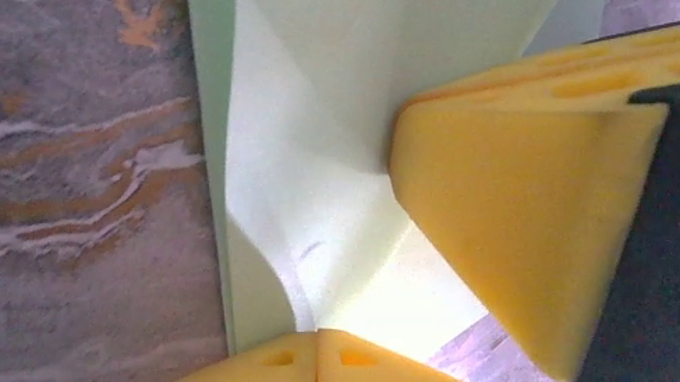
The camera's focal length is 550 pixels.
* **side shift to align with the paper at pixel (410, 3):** 0.014 metres to the right.
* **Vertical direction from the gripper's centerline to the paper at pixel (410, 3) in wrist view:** Up.
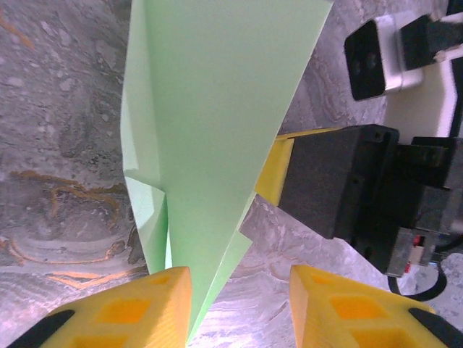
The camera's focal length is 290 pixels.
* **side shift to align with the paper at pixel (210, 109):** 0.011 metres to the left.
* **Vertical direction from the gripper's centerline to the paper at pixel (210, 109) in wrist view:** Up.
